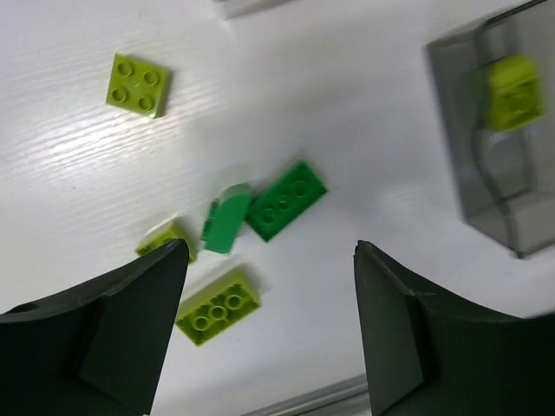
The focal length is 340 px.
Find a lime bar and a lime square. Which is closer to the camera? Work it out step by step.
Lime bar: pixel (218, 306), depth ~ 26.7 cm
Lime square: pixel (137, 85), depth ~ 21.2 cm
Comparison: 21.2 < 26.7
Answer: lime square
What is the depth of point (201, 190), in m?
0.26
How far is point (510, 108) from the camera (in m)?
0.24
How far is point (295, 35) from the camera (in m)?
0.23
